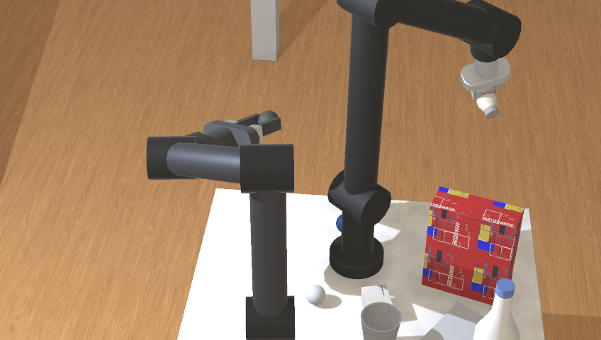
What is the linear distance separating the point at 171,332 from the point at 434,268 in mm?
1094

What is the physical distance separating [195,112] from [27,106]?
624 mm

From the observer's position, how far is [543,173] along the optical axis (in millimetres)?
3467

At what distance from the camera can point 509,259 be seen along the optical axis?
1955mm

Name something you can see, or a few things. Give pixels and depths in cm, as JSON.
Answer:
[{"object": "box", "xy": [470, 244], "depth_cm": 197.2}]

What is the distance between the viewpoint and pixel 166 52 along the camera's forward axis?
4065 mm

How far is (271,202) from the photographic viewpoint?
1.659m

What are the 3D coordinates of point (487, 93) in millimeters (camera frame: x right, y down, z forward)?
(395, -161, 2158)

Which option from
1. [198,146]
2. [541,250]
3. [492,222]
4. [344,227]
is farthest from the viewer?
[541,250]

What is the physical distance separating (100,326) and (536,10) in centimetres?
239.2

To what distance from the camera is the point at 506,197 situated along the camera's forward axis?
336.4 centimetres

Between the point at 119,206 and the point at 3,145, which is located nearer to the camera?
the point at 119,206

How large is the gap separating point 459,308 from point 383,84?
1.580ft

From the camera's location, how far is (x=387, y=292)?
6.612 ft

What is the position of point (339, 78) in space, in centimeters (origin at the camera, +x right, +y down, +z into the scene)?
(14.8, -35.3, 392.0)

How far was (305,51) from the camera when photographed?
407.1 cm

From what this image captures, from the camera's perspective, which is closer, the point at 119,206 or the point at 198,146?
the point at 198,146

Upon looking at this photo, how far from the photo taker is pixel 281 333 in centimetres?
178.5
